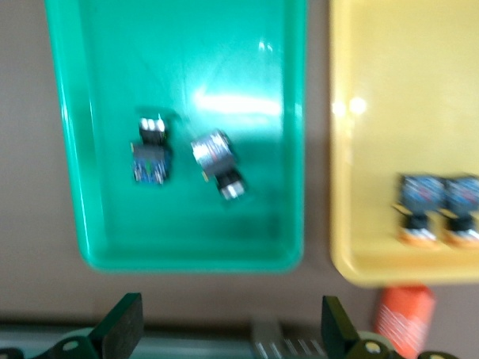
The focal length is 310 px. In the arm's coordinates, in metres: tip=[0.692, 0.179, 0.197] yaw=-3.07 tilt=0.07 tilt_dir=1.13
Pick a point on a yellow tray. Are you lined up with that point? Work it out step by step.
Yellow tray: pixel (420, 66)
Going straight down, the gripper lands at: (249, 213)
Gap right in the picture ≈ 0.181 m
Gap up in the picture ≈ 0.158 m
Picture right, in the arm's axes = (cos(yaw), sin(yaw)) = (cos(-3.07), sin(-3.07)) = (-0.997, -0.072)
Picture up, in the arm's axes = (-sin(yaw), cos(yaw)) = (0.072, -0.997)
Move = gap right × picture right + gap up × picture up = 0.181 × (-0.997, -0.072) + 0.158 × (0.072, -0.997) = (-0.169, -0.171) m
Goal = tip + move = (0.692, 0.179) + (-0.169, -0.171) = (0.523, 0.008) m
Distance to move = √((-0.169)² + (-0.171)²) = 0.240 m
Lined up (within 0.02 m)? 0.240 ≥ 0.02, so no
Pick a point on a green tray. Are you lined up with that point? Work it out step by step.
Green tray: pixel (214, 65)
Going straight down, the gripper lands at: (249, 213)
Gap right in the picture ≈ -0.035 m
Gap up in the picture ≈ 0.163 m
Picture right, in the arm's axes = (cos(yaw), sin(yaw)) = (cos(-3.07), sin(-3.07)) = (-0.997, -0.072)
Picture up, in the arm's axes = (-sin(yaw), cos(yaw)) = (0.072, -0.997)
Move = gap right × picture right + gap up × picture up = -0.035 × (-0.997, -0.072) + 0.163 × (0.072, -0.997) = (0.047, -0.160) m
Goal = tip + move = (0.692, 0.179) + (0.047, -0.160) = (0.739, 0.019) m
Distance to move = √(0.047² + (-0.160)²) = 0.167 m
Lined up (within 0.02 m)? 0.167 ≥ 0.02, so no
